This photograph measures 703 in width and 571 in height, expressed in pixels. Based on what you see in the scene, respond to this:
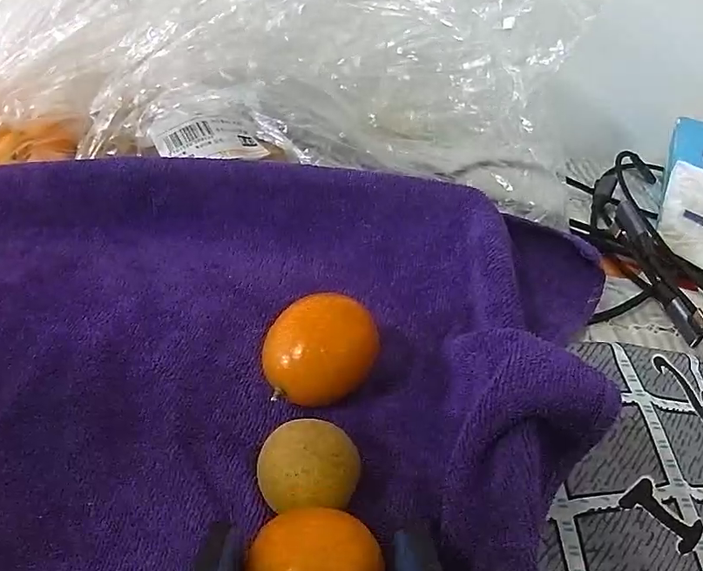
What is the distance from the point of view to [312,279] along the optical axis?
0.20m

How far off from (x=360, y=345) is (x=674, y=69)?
371mm

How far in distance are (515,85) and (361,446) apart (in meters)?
0.23

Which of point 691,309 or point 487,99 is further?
point 487,99

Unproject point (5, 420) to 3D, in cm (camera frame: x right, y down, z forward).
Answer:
(-11.3, 3.9, 14.5)

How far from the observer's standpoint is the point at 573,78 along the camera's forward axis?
35.3cm

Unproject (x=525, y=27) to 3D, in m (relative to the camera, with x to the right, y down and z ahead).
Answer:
(0.096, -0.147, 0.263)

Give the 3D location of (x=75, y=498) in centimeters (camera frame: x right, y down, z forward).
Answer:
(-7.8, 5.7, 12.7)

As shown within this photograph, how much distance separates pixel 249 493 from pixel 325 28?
0.791ft

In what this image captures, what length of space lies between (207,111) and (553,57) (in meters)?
0.19

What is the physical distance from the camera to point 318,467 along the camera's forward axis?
12.0 cm

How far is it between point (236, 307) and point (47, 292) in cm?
8.4

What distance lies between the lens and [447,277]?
0.20 m

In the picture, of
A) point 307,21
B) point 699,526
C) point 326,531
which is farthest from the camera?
point 307,21

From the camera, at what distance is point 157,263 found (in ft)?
0.70

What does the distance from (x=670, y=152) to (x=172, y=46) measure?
31.6cm

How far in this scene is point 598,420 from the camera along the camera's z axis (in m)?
0.12

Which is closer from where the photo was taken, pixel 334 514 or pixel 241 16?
pixel 334 514

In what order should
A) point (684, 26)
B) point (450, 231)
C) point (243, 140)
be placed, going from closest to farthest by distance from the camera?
point (450, 231)
point (243, 140)
point (684, 26)

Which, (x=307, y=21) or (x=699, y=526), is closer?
(x=699, y=526)

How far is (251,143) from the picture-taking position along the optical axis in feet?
0.81

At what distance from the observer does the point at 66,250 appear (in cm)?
21.9

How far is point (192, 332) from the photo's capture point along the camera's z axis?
7.09 inches
